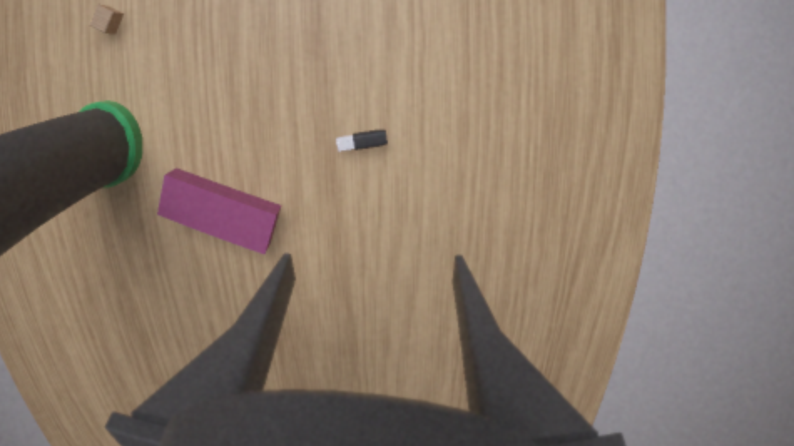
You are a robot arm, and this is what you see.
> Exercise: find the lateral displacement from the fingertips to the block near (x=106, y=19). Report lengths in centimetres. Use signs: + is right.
-27.3
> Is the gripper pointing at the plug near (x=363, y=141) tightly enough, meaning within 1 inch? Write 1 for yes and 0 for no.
0
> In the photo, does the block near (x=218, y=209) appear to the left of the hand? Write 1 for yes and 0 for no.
1
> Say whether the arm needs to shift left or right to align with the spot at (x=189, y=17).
left
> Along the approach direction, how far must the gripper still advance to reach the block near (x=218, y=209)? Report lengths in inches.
7.9
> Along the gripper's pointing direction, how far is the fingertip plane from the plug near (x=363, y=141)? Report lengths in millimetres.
237
